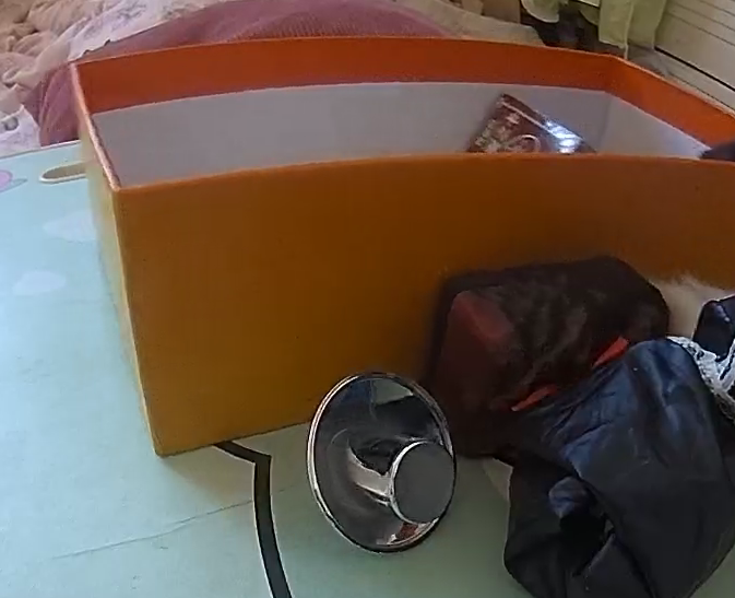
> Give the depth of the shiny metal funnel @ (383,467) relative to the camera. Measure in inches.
That's 5.2 inches.
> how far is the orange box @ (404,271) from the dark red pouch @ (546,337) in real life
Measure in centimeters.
Close to 3.4 centimeters.
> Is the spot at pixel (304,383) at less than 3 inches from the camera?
no
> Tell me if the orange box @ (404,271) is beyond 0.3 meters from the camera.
no
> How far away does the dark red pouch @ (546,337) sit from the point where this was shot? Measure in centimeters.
14.1 centimeters from the camera.
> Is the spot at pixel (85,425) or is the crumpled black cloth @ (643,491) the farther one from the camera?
The more distant is the spot at pixel (85,425).
